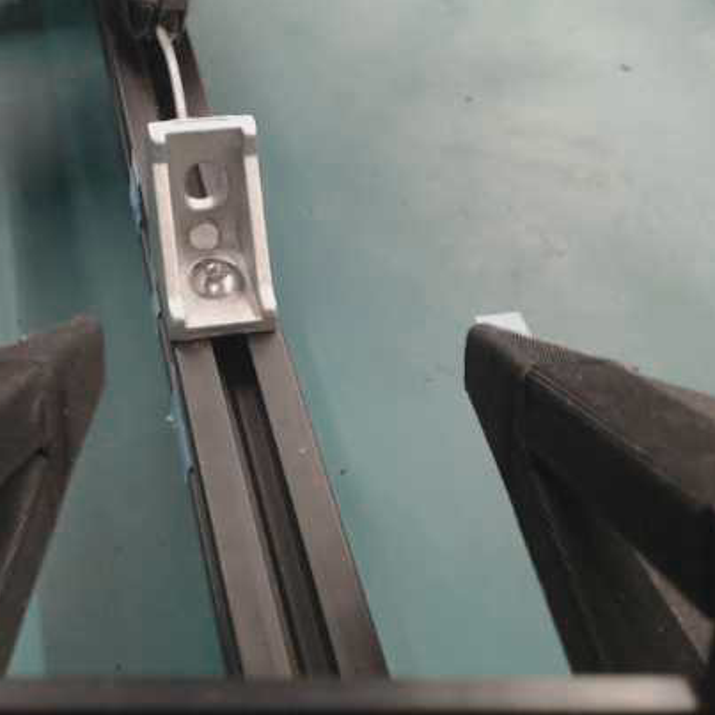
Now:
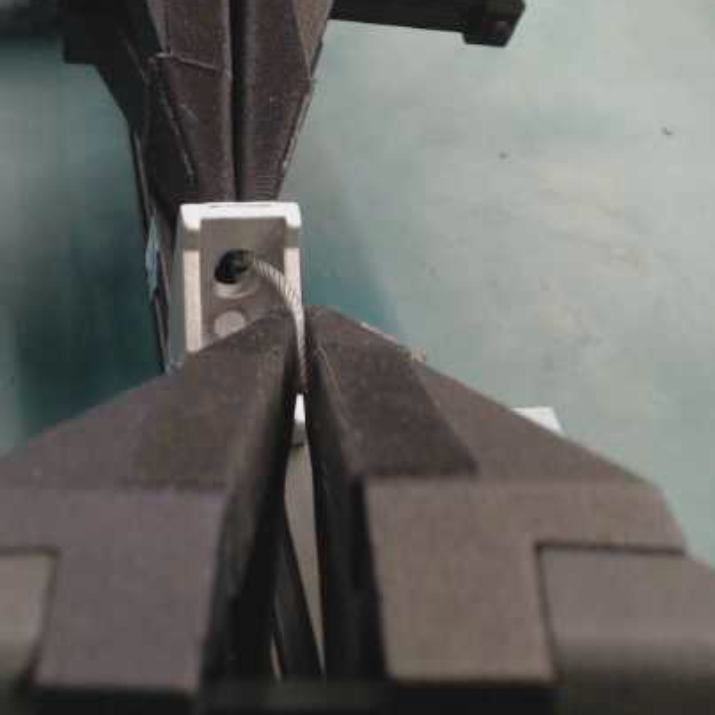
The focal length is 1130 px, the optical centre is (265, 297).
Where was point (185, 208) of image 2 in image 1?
[151, 126]
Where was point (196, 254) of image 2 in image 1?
[164, 167]
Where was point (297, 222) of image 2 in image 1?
[253, 131]
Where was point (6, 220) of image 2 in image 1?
[7, 187]
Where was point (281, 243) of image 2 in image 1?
[240, 152]
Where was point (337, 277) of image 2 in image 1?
[317, 215]
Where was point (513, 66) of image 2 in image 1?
[475, 21]
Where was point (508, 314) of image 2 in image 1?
[477, 236]
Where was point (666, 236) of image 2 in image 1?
[625, 159]
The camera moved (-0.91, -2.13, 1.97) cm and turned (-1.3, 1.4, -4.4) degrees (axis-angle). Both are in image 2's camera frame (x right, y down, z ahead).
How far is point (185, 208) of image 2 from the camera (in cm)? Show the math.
Same point in image 1: (151, 126)
Lens distortion: small
Corrected for the turn = (151, 126) rotated by (1.3, -1.4, 4.4) degrees = (137, 90)
Disparity in y = 90 - 208 = -118 px
Pixels from centre = 90 - 297 = -207 px
Depth = (focal length * move down - pixels from centre * move ahead) / disparity = (1130 * (-2.13) - (-207) * 1.97) / (-118) = (-2406.9 - (-407.79)) / (-118) = -1999.11 / (-118) = 16.9 cm
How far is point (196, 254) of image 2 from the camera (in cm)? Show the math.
Same point in image 1: (164, 167)
Lens distortion: small
Corrected for the turn = (164, 167) rotated by (1.3, -1.4, 4.4) degrees = (147, 132)
Disparity in y = 132 - 254 = -122 px
Pixels from centre = 132 - 297 = -165 px
Depth = (focal length * move down - pixels from centre * move ahead) / disparity = (1130 * (-2.13) - (-165) * 1.97) / (-122) = (-2406.9 - (-325.05)) / (-122) = -2081.85 / (-122) = 17.1 cm
